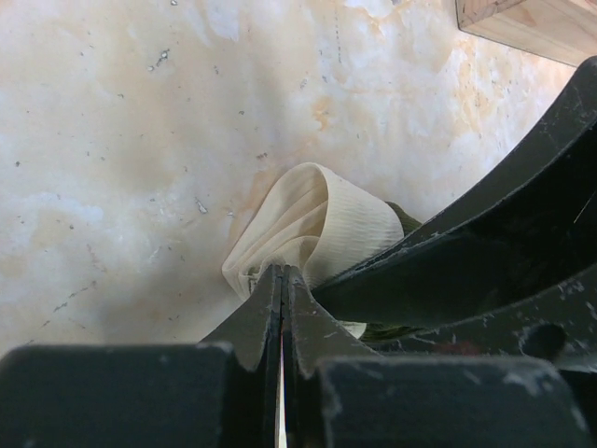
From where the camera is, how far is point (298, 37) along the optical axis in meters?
0.17

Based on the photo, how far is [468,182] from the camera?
0.823ft

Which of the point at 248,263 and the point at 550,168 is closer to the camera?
the point at 550,168

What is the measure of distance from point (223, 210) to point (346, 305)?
5.8 cm

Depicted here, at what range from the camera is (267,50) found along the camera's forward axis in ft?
0.53

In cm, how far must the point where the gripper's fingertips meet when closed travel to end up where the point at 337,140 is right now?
7.1

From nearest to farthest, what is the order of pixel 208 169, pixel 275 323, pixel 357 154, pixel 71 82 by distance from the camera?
pixel 275 323 → pixel 71 82 → pixel 208 169 → pixel 357 154

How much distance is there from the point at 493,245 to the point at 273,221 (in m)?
0.08

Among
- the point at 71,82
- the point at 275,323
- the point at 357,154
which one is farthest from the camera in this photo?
the point at 357,154

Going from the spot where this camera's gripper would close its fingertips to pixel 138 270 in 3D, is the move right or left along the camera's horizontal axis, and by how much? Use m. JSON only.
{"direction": "left", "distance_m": 0.045}

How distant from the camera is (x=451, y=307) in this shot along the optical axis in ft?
0.49

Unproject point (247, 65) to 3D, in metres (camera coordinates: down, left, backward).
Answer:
(-0.061, 0.020, -0.156)

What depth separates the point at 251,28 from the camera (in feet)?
0.52

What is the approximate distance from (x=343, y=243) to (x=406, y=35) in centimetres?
13.4

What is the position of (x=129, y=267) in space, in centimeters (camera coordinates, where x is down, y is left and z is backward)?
(1.4, 5.4, -12.6)

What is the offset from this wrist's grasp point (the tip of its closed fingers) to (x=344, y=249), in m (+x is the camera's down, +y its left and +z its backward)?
(-0.010, -0.023, -0.001)

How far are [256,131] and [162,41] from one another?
46mm

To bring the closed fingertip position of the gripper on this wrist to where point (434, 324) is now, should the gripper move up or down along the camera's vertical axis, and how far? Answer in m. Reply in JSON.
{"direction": "down", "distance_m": 0.020}

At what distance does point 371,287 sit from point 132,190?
8.9 centimetres

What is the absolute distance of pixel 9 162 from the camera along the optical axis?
10.7 cm

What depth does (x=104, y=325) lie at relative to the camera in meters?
0.12

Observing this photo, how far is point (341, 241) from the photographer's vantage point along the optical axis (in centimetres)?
14.9

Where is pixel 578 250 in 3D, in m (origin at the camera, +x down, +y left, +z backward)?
(0.008, -0.084, -0.123)

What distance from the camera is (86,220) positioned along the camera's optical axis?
119 millimetres

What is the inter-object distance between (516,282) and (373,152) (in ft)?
0.29

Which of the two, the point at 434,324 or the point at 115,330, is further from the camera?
the point at 434,324

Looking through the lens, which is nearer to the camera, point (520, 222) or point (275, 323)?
point (275, 323)
